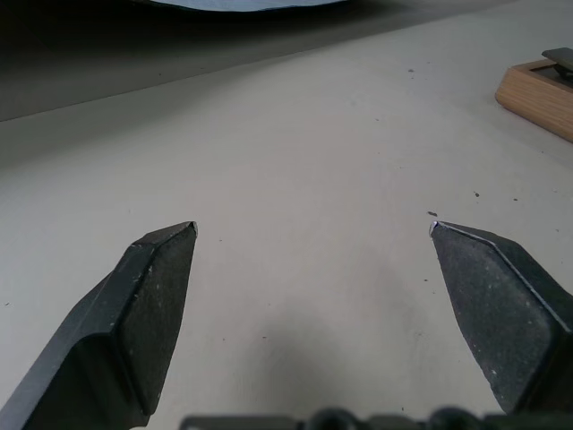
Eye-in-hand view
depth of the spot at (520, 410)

approximately 2.6 inches

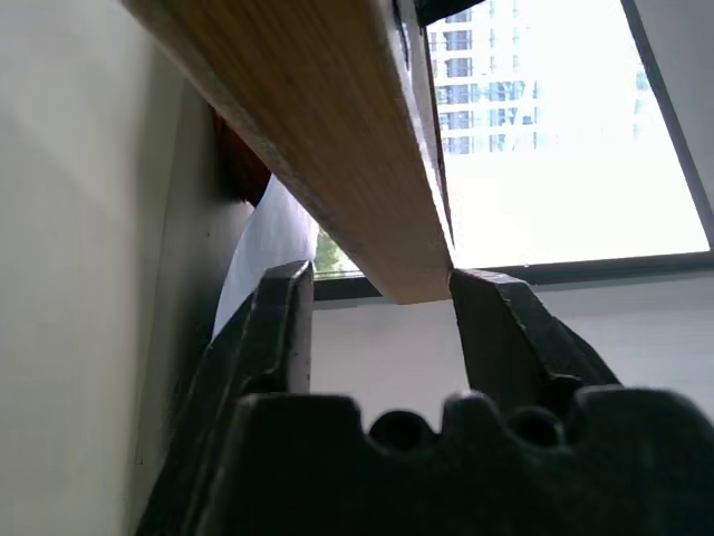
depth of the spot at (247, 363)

approximately 2.9 inches

